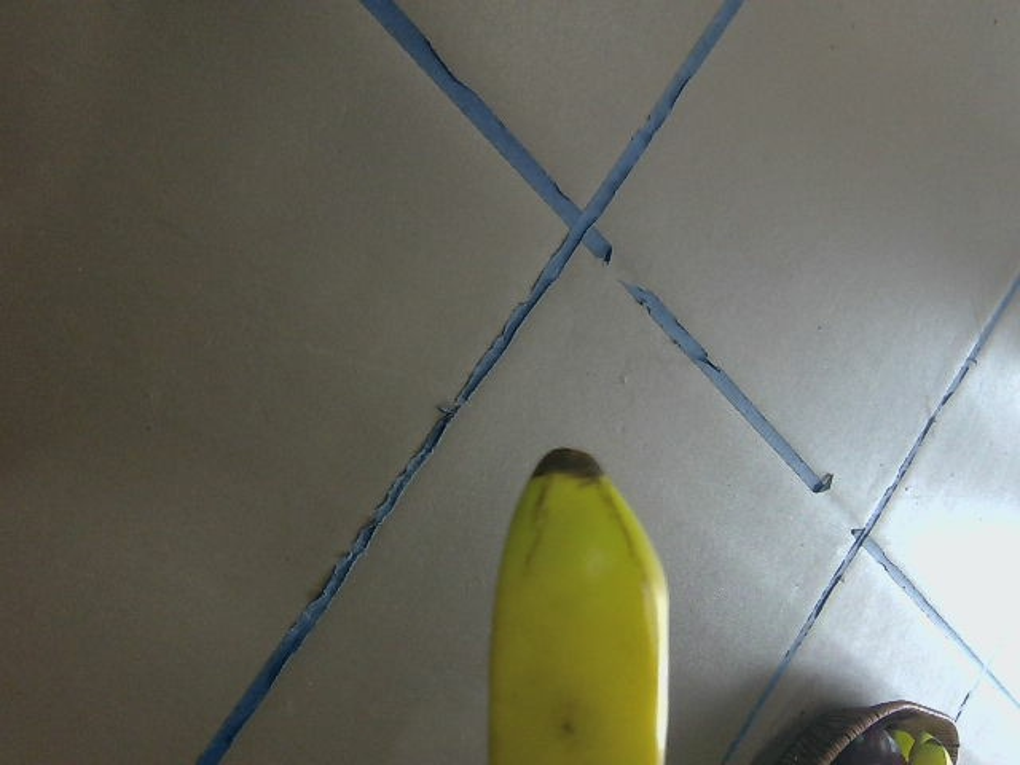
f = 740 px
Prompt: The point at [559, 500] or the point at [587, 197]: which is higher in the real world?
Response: The point at [559, 500] is higher.

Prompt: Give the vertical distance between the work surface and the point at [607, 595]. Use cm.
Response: It's 19.1 cm up.

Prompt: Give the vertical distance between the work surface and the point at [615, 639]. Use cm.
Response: It's 19.5 cm up.

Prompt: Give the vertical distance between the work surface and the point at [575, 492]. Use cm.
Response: Its height is 16.7 cm.

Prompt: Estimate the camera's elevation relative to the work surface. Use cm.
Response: The camera is at 28.9 cm.

